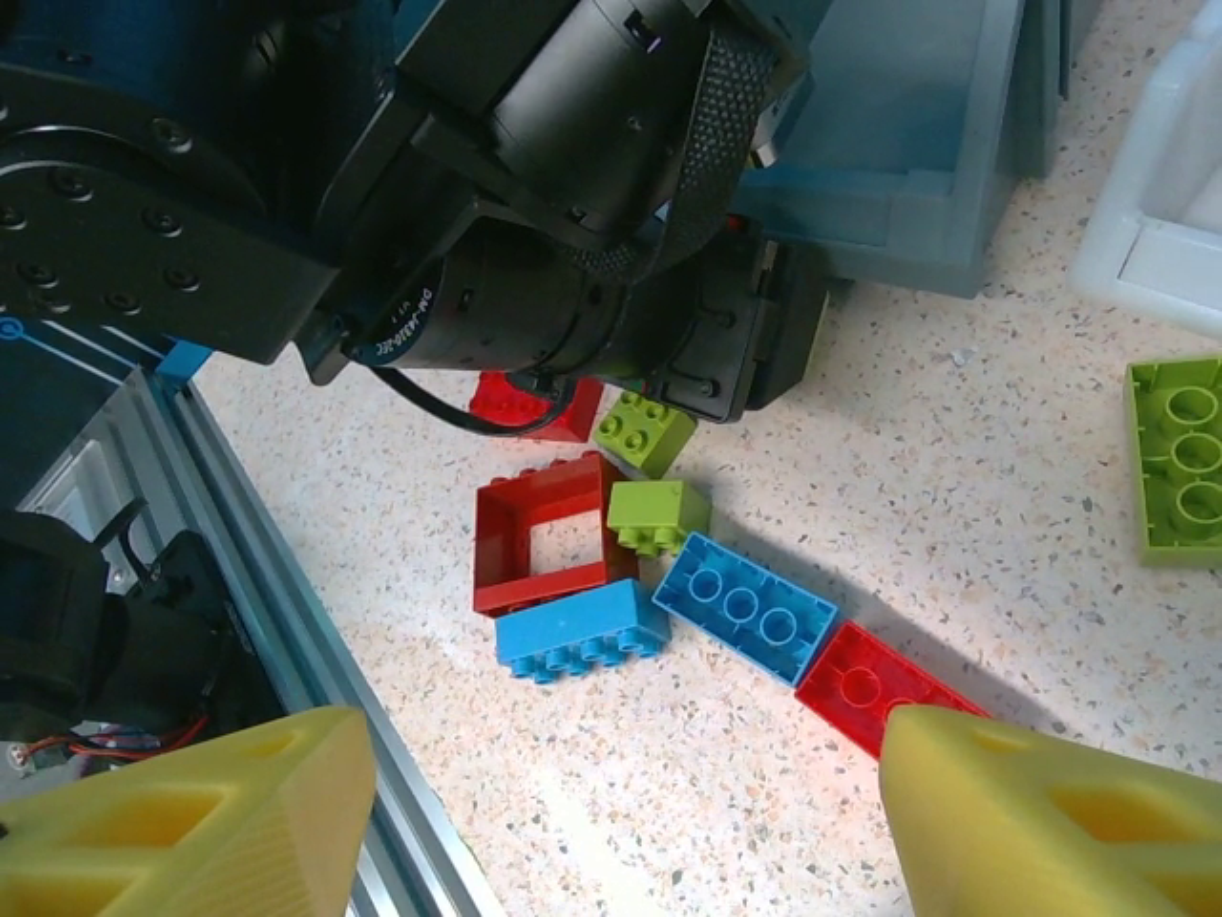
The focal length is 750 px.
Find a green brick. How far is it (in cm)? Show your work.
Position in the image: (655, 514)
Edge pixels: (608, 519), (709, 519)
Span in the image = 709 - 608 = 101 px
True span ≈ 4.2 cm
Distance = focal length × true span / span in the image = 750 × 4.2 / 101 = 31.2 cm
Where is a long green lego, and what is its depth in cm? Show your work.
Position in the image: (1173, 396)
Edge pixels: (1174, 362), (1174, 564)
Span in the image = 564 - 362 = 202 px
True span ≈ 6.5 cm
Distance = focal length × true span / span in the image = 750 × 6.5 / 202 = 24.1 cm
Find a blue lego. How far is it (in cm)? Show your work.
Position in the image: (757, 612)
Edge pixels: (675, 563), (817, 648)
Span in the image = √((817 - 675)² + (648 - 563)²) = 165 px
True span ≈ 6.2 cm
Distance = focal length × true span / span in the image = 750 × 6.2 / 165 = 28.2 cm
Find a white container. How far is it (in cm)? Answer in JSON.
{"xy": [1152, 247], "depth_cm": 23.0}
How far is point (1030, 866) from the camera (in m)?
0.06
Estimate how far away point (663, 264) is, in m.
0.17
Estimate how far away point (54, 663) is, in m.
0.32
